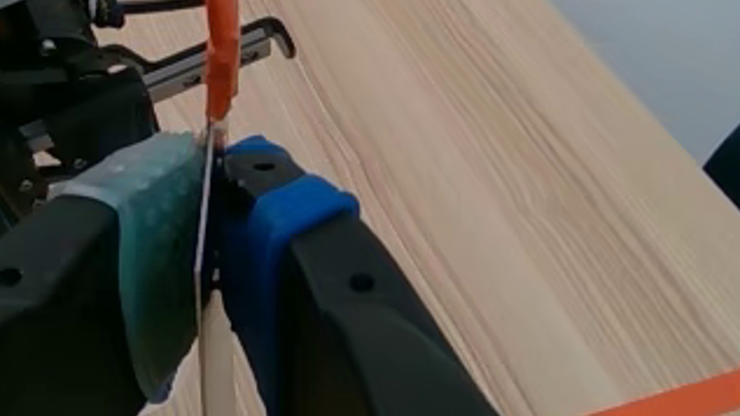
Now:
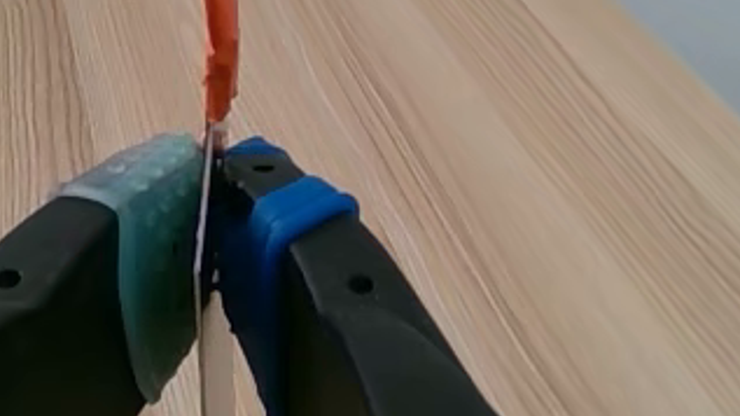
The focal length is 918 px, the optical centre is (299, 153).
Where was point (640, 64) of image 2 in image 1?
out of view
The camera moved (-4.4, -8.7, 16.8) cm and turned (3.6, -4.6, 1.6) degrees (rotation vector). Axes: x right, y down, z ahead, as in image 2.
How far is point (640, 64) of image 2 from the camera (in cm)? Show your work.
In image 1: out of view, so can't triangulate
Depth ≈ 63.0 cm
